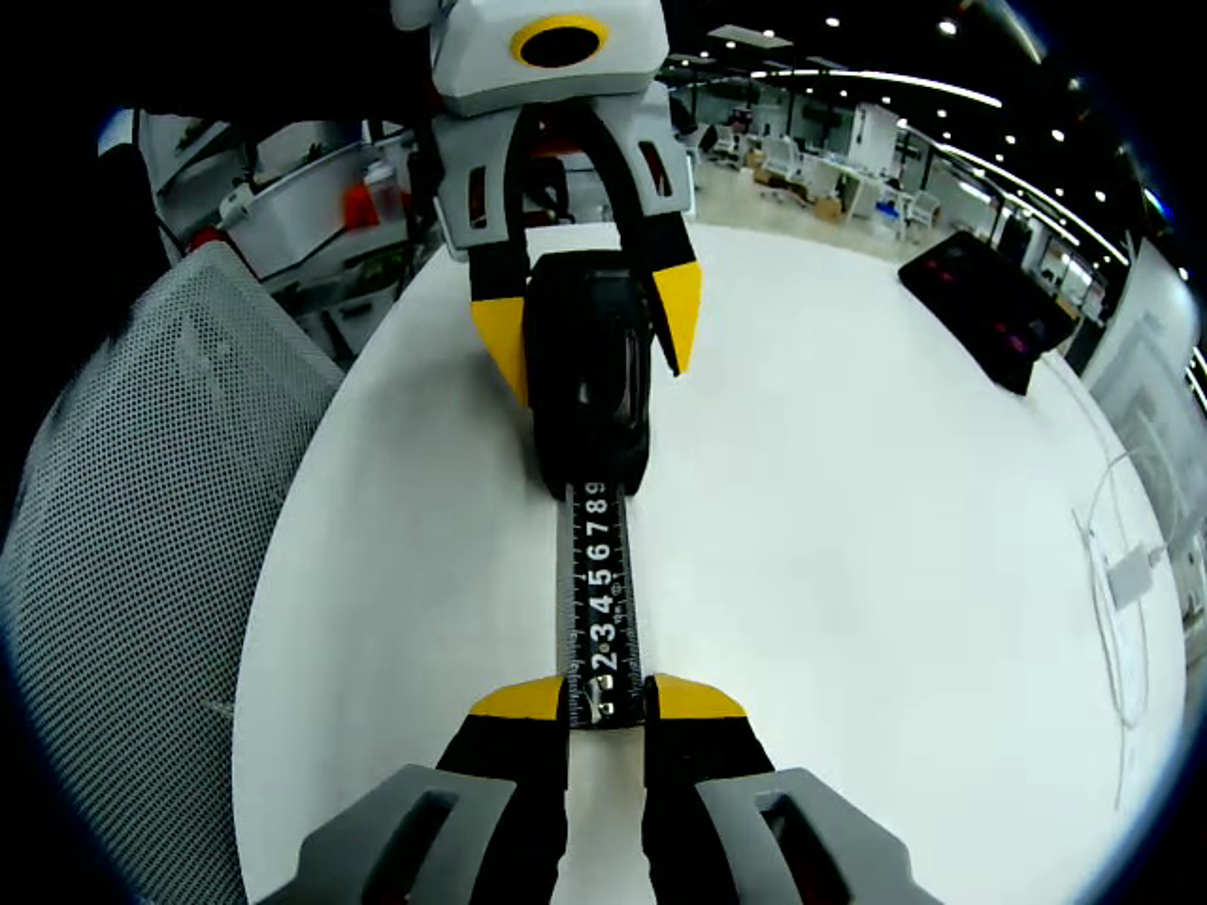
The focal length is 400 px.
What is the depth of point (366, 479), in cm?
18.3
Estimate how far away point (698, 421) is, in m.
0.200
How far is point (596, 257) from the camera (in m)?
0.141
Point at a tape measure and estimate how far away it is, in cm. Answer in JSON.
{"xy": [596, 579], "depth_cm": 13.6}
